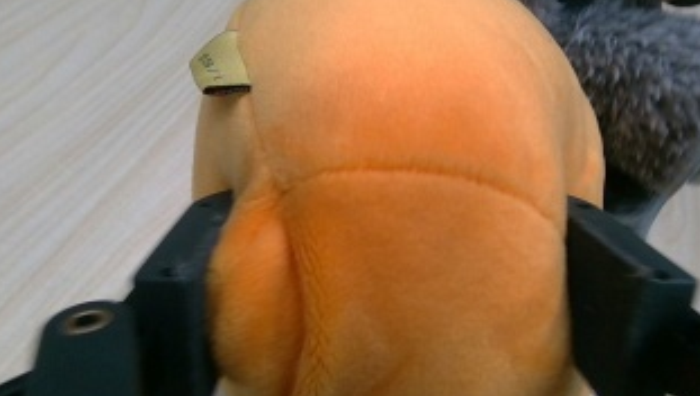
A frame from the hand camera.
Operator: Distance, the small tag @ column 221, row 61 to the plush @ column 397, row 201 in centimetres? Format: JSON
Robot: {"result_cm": 3.9}
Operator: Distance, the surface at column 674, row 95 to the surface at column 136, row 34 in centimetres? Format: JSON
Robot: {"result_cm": 25.7}
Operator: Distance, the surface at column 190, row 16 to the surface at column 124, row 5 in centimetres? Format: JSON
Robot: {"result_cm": 4.2}
